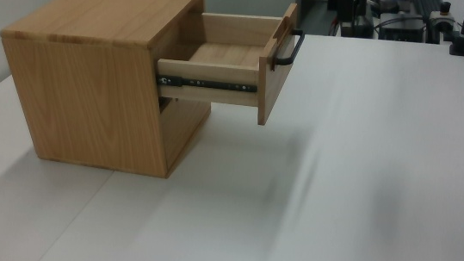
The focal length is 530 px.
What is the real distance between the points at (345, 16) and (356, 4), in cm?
3.3
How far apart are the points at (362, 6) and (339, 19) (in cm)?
11.7
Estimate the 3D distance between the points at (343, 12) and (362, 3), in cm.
9.4
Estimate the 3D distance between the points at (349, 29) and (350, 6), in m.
0.06
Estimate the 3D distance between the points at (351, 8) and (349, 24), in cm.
4.6
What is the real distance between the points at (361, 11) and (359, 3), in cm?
9.9
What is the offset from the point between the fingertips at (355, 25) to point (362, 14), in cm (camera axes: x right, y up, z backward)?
2.2, 2.8, -2.1
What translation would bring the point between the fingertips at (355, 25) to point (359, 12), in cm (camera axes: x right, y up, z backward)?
1.5, 3.2, -2.2
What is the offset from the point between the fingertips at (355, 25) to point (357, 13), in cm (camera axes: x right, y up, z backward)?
1.2, 3.1, -2.4
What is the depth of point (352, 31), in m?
0.99
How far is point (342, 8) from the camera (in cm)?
94.6
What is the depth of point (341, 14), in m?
0.96
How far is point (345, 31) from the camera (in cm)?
99.2
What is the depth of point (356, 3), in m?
0.96
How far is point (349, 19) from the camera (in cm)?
95.3
